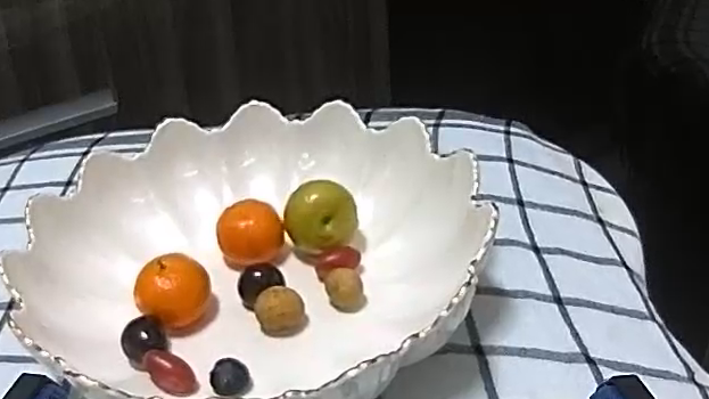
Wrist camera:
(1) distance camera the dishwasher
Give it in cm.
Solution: 61.7
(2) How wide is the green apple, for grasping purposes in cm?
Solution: 4.6
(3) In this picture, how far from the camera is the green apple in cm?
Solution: 42.9
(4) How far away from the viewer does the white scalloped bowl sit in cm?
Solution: 47.1
